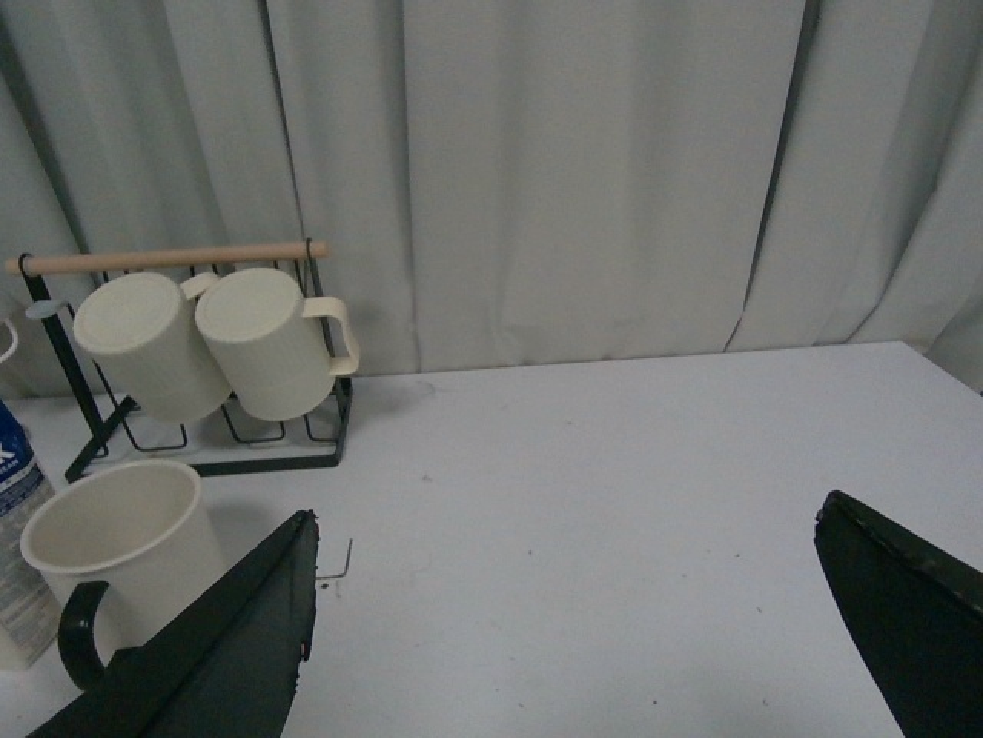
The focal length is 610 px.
**Question:** Tell me the width of the cup at [257, 323] in the real world.
**Answer:** 100mm

